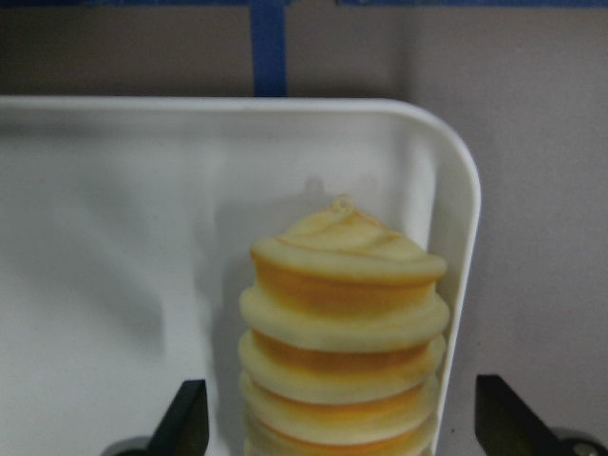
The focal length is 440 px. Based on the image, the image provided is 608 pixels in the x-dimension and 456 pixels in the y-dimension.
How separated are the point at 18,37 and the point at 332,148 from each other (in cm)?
9.6

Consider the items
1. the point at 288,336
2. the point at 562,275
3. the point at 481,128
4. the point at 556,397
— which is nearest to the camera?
the point at 288,336

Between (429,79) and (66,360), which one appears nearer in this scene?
(429,79)

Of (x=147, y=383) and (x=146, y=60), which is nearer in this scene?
(x=146, y=60)

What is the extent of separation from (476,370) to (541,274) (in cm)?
4.7

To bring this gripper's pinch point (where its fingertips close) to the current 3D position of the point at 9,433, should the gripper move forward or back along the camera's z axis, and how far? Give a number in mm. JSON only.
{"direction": "forward", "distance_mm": 21}

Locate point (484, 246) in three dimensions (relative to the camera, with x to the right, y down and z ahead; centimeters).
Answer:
(6.3, 0.7, 15.6)

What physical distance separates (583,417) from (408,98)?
0.527 feet

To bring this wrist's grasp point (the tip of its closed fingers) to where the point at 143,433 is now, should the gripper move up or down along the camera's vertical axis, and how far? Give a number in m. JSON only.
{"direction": "down", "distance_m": 0.028}

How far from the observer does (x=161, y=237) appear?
0.15 m

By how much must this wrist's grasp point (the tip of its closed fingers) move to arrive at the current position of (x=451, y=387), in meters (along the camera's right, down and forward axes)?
(0.048, 0.007, 0.021)

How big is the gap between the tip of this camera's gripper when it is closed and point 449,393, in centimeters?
5.3

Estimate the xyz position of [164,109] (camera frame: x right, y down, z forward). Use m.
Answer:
(-0.041, -0.034, 0.128)

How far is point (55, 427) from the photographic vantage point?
0.592 ft

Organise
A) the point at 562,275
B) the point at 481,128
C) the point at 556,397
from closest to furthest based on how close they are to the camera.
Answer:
1. the point at 481,128
2. the point at 562,275
3. the point at 556,397

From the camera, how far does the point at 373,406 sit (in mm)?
125

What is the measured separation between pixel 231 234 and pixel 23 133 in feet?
0.23

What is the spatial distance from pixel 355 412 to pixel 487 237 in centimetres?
7.6

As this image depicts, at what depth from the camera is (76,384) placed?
172mm

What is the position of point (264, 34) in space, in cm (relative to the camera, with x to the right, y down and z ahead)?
(-1.2, -5.6, 12.7)

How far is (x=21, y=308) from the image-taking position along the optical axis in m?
0.16

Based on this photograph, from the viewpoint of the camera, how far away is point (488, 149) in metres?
0.14

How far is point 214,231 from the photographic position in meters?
0.15

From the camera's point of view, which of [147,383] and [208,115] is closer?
[208,115]

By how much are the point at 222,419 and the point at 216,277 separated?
0.07 metres

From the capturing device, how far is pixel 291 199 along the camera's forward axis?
146mm

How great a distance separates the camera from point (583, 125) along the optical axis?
0.461ft
